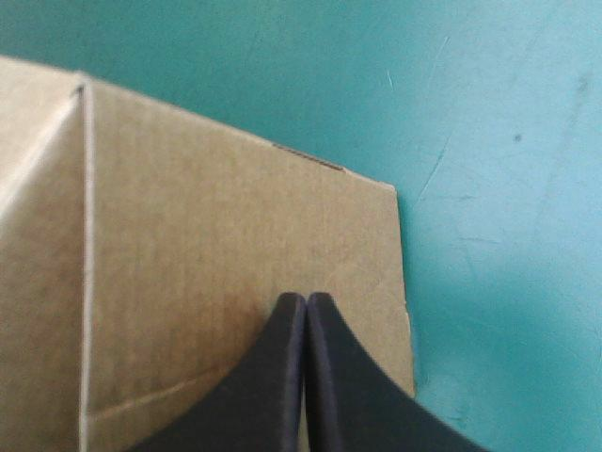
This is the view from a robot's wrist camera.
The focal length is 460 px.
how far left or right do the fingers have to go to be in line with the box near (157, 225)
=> 30 mm to the left.
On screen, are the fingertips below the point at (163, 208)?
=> Yes.
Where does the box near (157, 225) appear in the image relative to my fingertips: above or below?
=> Above.
